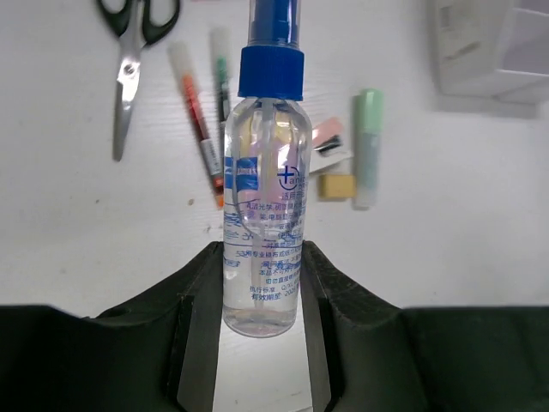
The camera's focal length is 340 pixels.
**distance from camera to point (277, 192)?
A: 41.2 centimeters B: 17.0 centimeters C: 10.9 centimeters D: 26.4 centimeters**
C

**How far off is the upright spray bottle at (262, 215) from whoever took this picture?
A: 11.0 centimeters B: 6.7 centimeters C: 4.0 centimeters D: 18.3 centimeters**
A

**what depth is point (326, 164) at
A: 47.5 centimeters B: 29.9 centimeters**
B

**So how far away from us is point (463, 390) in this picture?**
2.9 centimeters

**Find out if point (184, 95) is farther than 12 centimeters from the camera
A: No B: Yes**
B

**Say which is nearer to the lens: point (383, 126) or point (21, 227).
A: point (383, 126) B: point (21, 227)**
B

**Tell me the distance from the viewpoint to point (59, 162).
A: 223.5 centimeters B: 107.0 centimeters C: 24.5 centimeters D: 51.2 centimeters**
C

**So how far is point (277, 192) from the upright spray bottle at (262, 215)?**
0.9 centimeters

